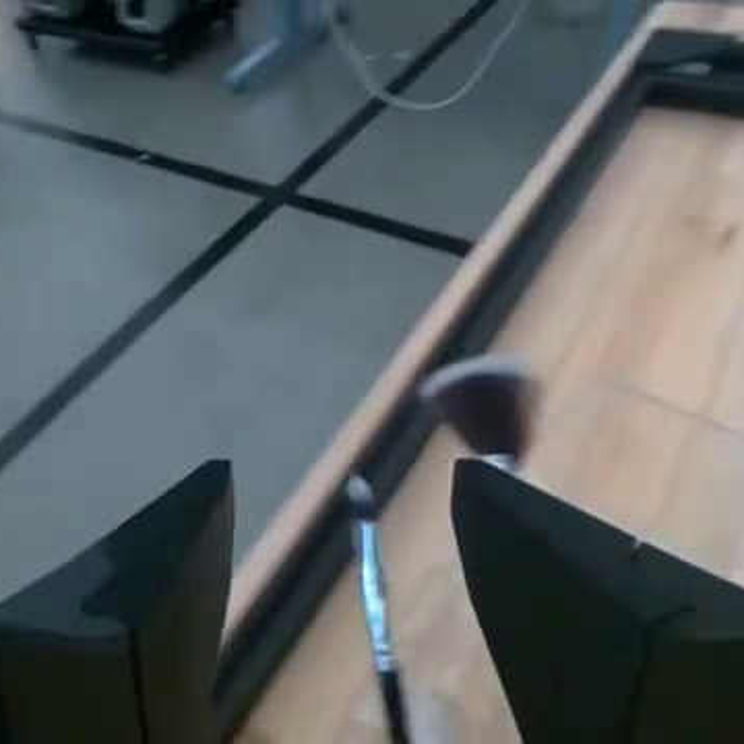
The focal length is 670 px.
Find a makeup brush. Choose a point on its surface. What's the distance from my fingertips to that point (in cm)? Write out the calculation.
Where the fingertips would meet: pixel (350, 495), depth ≈ 11.0 cm
Makeup brush: pixel (482, 391), depth ≈ 20.5 cm
Ahead = object depth - fingertip depth = 20.5 - 11.0 = 9.5 cm
Right of the fingertips ≈ 4.9 cm
Down from the fingertips ≈ -1.5 cm
Straight-line distance = √(ahead² + right² + down²) = √(9.5² + 4.9² + (-1.5)²) = 10.8 cm
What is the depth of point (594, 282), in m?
0.37
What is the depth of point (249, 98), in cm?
232.2
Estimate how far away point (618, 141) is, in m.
0.45
